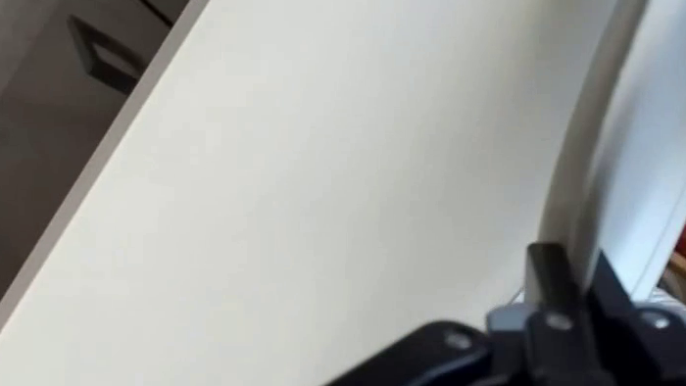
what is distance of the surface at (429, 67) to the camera Approximately 499 millimetres.
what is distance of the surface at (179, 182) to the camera Approximately 466 millimetres.
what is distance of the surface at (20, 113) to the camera Approximately 1232 millimetres.
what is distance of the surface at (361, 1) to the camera Approximately 465 millimetres.
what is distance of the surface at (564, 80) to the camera Approximately 546 millimetres.
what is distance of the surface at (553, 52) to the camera Approximately 533 millimetres.
